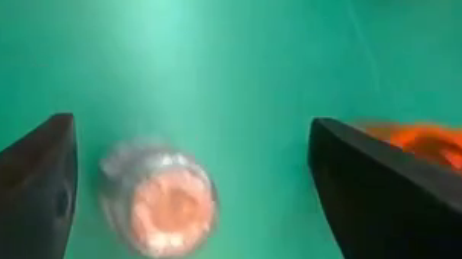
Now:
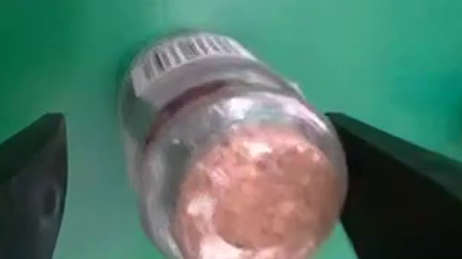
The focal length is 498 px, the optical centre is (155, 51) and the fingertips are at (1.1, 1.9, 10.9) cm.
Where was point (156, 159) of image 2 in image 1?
[120, 200]
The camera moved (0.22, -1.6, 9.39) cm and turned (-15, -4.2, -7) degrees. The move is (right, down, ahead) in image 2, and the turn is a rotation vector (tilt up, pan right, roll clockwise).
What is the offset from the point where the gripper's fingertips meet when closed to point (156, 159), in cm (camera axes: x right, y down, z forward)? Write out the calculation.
Match in image 1: (120, 200)
Lens distortion: small
With the camera's turn undone = (120, 200) rotated by (15, 4.2, 7) degrees = (148, 63)
Disparity in y = 63 − 159 = -96 px
Pixels from centre = 63 − 51 = 12 px
Depth = (focal length × move down − pixels from centre × move ahead) / disparity = (498 × (-1.6) − 12 × 9.39) / (-96) = (-796.8 − 112.68) / (-96) = -909.48 / (-96) = 9.5 cm
Right of the camera = (x − centre x) × depth / focal length = (156 − 155) × 9.5 / 498 = 0.0 cm
Down from the camera = (y − centre y) × depth / focal length = (159 − 51) × 9.5 / 498 = 2.1 cm
Offset = (right, down, depth) − fingertips = (0.0, 2.1, 9.5) − (1.1, 1.9, 10.9) = (-1.1, 0.2, -1.4) cm
If I closed now, would that point be between the fingertips? yes
